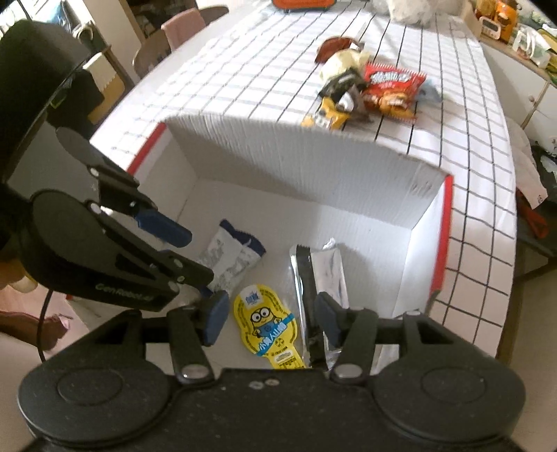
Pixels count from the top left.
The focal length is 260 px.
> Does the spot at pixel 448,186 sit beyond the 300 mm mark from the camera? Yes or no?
no
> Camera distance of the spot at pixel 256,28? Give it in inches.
It's roughly 20.2 in from the lens.
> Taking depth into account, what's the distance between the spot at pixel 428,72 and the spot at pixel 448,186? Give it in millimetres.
Just about 389 mm.
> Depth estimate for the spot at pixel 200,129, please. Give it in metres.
Approximately 0.239 m.
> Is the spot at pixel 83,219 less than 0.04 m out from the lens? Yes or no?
no
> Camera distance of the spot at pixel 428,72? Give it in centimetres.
The camera is 36.3 cm from the spot at pixel 428,72.
